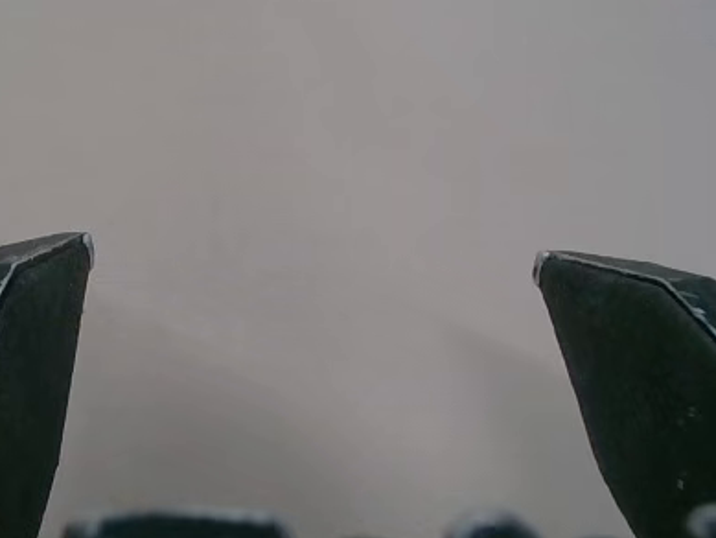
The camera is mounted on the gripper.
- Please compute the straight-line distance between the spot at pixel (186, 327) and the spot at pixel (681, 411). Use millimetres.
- 78 millimetres.
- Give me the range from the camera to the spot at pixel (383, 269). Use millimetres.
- 147 millimetres.
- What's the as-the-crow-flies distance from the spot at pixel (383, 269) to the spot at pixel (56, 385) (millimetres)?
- 78 millimetres.
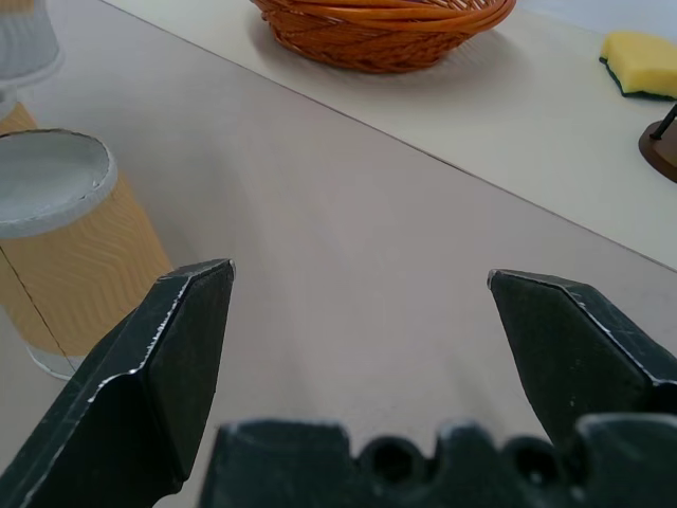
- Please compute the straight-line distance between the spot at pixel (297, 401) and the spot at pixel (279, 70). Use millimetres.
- 313 millimetres.
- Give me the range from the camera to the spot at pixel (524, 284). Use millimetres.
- 89 millimetres.
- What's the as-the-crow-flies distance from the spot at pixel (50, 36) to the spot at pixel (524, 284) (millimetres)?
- 189 millimetres.
